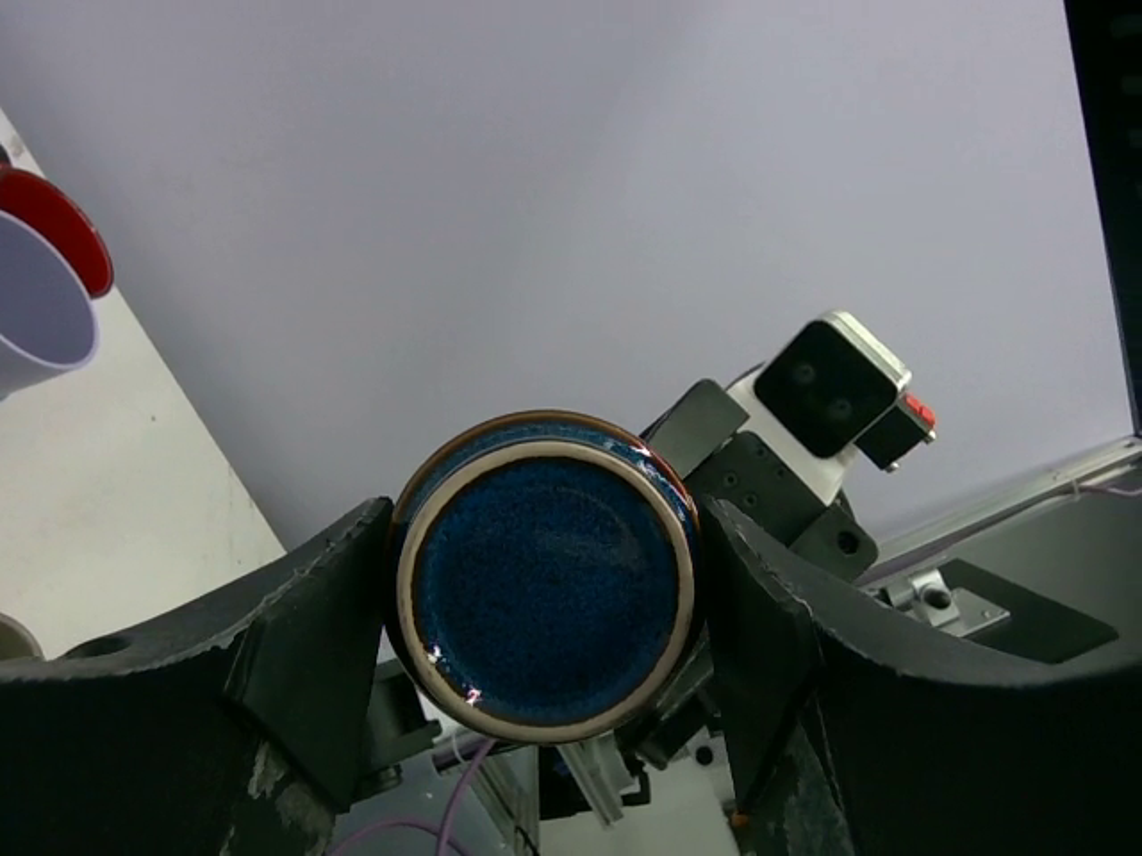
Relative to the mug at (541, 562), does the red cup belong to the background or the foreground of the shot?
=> the background
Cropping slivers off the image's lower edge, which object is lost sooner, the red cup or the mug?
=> the mug
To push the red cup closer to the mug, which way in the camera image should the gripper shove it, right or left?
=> right
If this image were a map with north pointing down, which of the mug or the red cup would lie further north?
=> the mug
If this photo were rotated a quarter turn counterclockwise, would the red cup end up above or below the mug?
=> below
